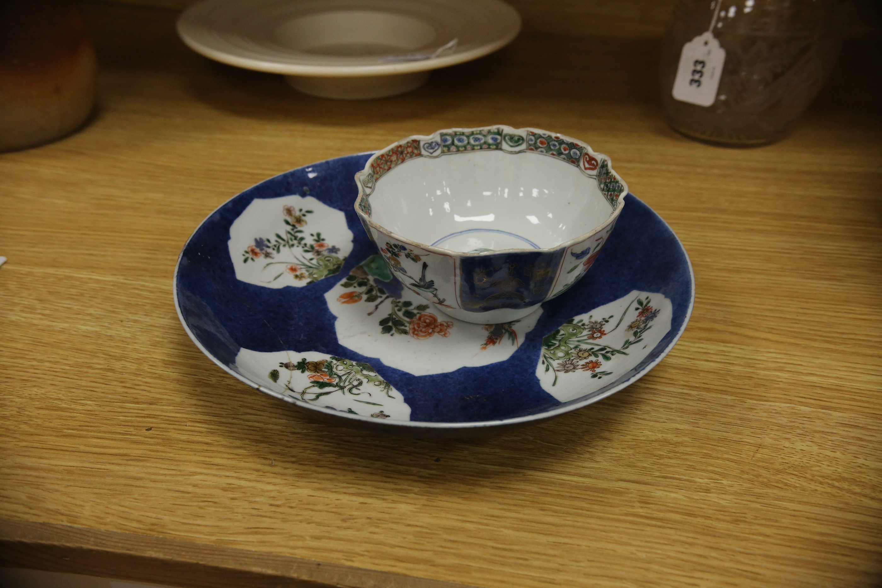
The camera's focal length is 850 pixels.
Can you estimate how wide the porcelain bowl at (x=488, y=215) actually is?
14.5 cm
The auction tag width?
2.8 cm
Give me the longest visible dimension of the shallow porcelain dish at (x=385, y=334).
24.7 cm
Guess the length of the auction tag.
4.9 cm
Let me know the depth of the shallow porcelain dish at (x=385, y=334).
43.0 cm
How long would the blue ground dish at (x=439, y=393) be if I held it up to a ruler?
25.3 cm
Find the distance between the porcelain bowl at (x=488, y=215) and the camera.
49.3 cm
